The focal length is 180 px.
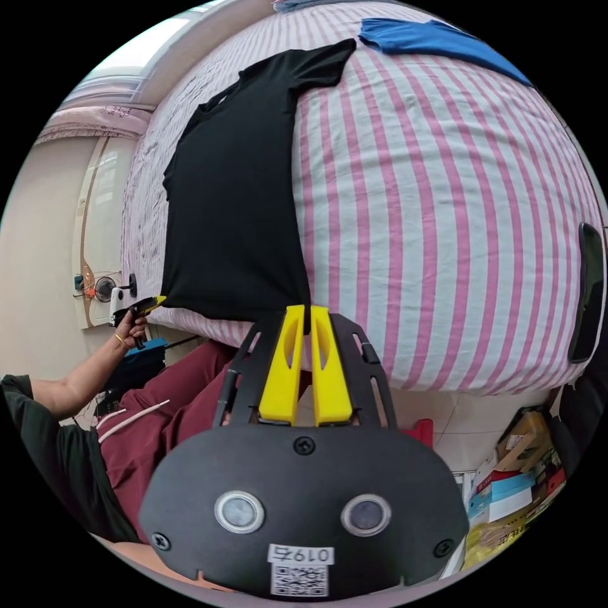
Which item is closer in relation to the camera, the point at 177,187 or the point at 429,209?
the point at 429,209

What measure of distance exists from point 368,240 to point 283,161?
0.604 feet

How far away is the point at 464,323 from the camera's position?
0.147 m

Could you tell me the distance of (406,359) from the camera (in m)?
0.190

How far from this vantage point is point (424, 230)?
0.154m

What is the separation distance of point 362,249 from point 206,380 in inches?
19.94

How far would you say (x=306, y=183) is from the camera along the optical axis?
0.705 feet

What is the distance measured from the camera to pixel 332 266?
0.218m

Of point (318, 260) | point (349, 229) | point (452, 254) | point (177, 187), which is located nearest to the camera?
point (452, 254)

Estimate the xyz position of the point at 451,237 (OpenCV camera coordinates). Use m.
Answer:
(0.152, -0.074, 0.139)

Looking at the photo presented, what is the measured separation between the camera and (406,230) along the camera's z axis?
0.539ft

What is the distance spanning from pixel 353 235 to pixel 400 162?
110mm

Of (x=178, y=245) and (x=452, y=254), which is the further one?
(x=178, y=245)

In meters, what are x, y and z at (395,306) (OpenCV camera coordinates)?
(0.101, -0.002, 0.187)

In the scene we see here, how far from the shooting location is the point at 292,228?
0.727ft

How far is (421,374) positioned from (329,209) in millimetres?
240

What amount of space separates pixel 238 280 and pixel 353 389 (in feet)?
0.910

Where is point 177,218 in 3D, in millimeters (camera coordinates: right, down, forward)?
(-377, -262, 392)

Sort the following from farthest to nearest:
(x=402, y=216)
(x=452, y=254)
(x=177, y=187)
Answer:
(x=177, y=187)
(x=402, y=216)
(x=452, y=254)

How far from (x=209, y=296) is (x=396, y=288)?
34.1 centimetres

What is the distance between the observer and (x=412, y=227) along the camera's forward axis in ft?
0.524

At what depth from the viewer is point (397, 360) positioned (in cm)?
19.6
